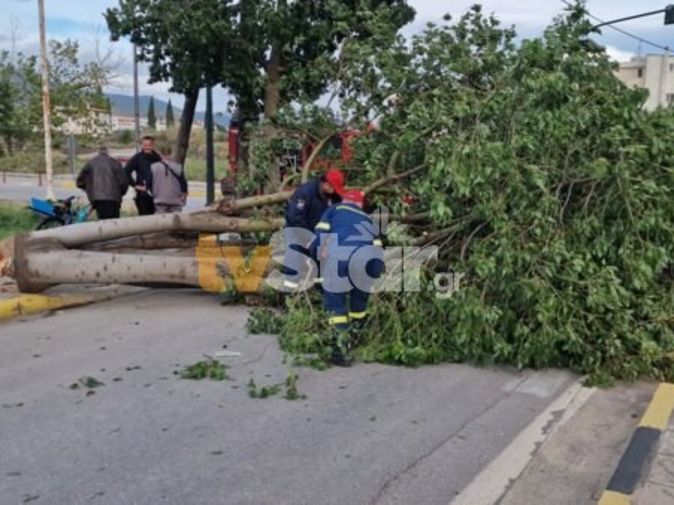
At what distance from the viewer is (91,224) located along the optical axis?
26.1ft

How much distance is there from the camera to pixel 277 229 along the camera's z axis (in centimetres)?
796

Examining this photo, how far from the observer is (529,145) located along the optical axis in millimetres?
6016

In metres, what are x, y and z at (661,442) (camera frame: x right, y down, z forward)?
(1.92, 1.13, 4.20)

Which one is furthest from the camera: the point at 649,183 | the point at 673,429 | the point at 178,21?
the point at 178,21

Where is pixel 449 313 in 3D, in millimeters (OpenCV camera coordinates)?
(952, 514, 5994)

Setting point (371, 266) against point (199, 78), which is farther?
point (199, 78)

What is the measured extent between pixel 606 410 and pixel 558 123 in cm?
242

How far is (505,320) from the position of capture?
19.2ft

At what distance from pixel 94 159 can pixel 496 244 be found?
20.7 feet

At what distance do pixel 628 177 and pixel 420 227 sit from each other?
2.03 metres

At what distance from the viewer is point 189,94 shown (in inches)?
529

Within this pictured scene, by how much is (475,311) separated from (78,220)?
26.0 feet

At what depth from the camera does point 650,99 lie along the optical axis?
6548mm

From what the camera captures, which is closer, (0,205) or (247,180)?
(247,180)

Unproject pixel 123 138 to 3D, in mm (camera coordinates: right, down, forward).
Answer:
(-16296, -8715, 53533)

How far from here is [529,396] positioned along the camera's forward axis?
532cm

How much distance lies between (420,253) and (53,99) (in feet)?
73.8

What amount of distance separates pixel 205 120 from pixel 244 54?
2.60 m

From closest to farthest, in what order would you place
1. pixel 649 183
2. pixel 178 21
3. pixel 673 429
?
pixel 673 429 → pixel 649 183 → pixel 178 21

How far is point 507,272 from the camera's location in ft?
18.7

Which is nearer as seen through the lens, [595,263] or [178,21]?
[595,263]

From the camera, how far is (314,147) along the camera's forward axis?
28.0 ft
